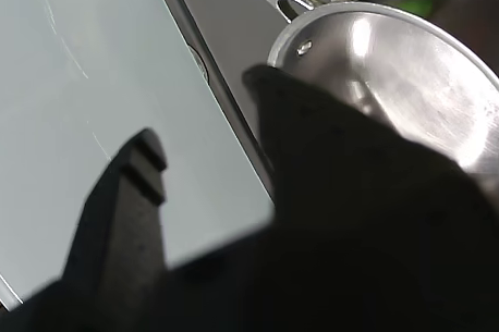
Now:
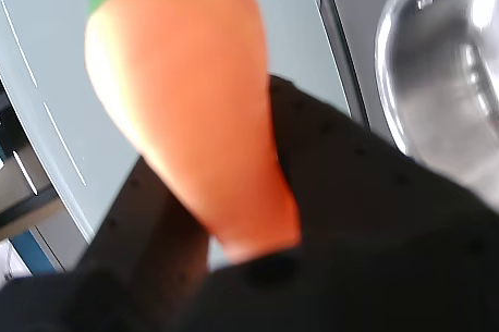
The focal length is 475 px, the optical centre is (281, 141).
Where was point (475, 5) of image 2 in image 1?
[354, 41]
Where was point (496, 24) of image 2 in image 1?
[377, 54]
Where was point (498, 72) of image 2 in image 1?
[389, 99]
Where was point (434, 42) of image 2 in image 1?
[321, 86]
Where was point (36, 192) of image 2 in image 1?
out of view
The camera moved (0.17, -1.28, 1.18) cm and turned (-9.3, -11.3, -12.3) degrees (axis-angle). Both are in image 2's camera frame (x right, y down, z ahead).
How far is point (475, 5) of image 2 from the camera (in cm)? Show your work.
Match in image 1: (354, 41)
Lens distortion: too large to triangulate
Depth by eye: about 32.0 cm
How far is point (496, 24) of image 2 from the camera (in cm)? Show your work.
Match in image 1: (377, 54)
Lens distortion: too large to triangulate
Depth by eye: about 32.6 cm
